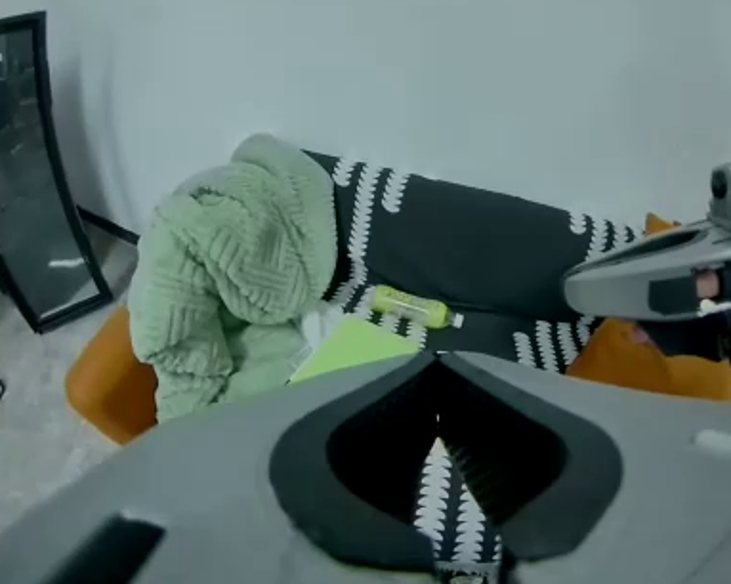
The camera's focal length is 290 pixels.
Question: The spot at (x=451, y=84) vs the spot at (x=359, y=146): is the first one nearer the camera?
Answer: yep

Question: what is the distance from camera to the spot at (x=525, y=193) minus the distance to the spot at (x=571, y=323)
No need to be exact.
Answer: roughly -12 centimetres

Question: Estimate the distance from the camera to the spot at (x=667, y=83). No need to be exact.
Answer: roughly 30 centimetres

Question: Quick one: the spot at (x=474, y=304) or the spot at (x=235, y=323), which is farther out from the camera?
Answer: the spot at (x=474, y=304)

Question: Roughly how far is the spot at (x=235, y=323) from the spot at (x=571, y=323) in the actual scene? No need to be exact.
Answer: roughly 83 centimetres

